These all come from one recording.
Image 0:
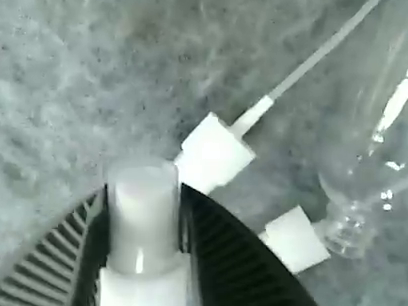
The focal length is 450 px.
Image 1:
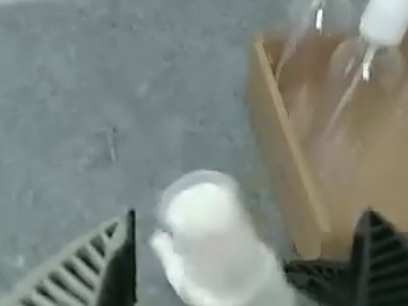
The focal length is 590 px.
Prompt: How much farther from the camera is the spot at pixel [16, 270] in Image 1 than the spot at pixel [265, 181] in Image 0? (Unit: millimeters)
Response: 122

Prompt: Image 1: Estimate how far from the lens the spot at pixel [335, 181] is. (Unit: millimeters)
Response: 333

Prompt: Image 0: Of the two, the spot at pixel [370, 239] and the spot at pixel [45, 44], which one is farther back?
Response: spot at pixel [370, 239]

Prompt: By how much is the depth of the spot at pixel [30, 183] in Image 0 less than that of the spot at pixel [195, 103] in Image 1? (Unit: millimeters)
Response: 188

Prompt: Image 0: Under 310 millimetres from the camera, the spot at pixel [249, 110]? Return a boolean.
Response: True

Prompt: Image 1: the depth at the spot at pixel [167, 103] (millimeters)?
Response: 364

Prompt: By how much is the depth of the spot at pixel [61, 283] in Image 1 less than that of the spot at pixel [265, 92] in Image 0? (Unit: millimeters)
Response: 63

